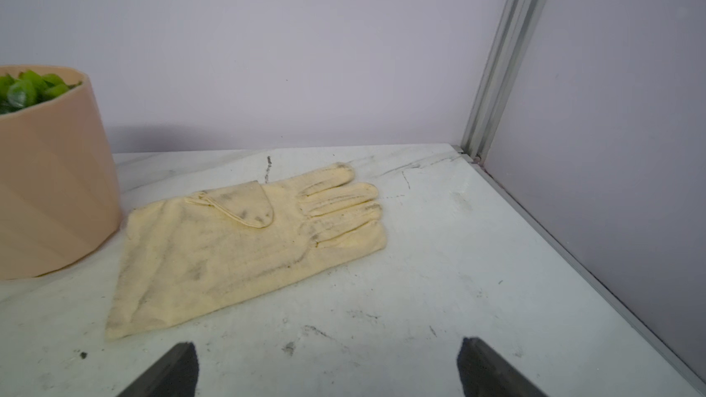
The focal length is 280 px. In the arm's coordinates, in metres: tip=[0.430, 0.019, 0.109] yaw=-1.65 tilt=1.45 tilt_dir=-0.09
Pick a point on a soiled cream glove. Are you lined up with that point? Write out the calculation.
Soiled cream glove: pixel (241, 250)
Spot straight below the gripper: below the picture
Error right in the picture ≈ -0.067 m
Error up in the picture ≈ 0.128 m
Picture right, in the arm's axes = (cos(yaw), sin(yaw)) = (cos(-1.65), sin(-1.65)) = (-0.079, -0.997)
Picture up, in the arm's axes = (-sin(yaw), cos(yaw)) = (0.997, -0.079)
Move = error right · picture right + error up · picture up = -0.067 · (-0.079, -0.997) + 0.128 · (0.997, -0.079) = (0.133, 0.057) m
Goal = tip + move = (0.430, 0.019) + (0.133, 0.057) = (0.563, 0.076) m
Distance to move = √(0.133² + 0.057²) = 0.145 m
Lined up (within 0.02 m)? 0.145 ≥ 0.02, so no
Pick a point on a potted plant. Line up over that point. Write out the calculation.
Potted plant: pixel (17, 178)
Spot straight below the gripper: below the picture
Error right in the picture ≈ -0.188 m
Error up in the picture ≈ 0.100 m
Picture right, in the arm's axes = (cos(yaw), sin(yaw)) = (cos(-1.65), sin(-1.65)) = (-0.079, -0.997)
Picture up, in the arm's axes = (-sin(yaw), cos(yaw)) = (0.997, -0.079)
Move = error right · picture right + error up · picture up = -0.188 · (-0.079, -0.997) + 0.100 · (0.997, -0.079) = (0.115, 0.180) m
Goal = tip + move = (0.430, 0.019) + (0.115, 0.180) = (0.545, 0.199) m
Distance to move = √(0.115² + 0.180²) = 0.214 m
Lined up before the move (within 0.02 m)? 0.214 ≥ 0.02, so no
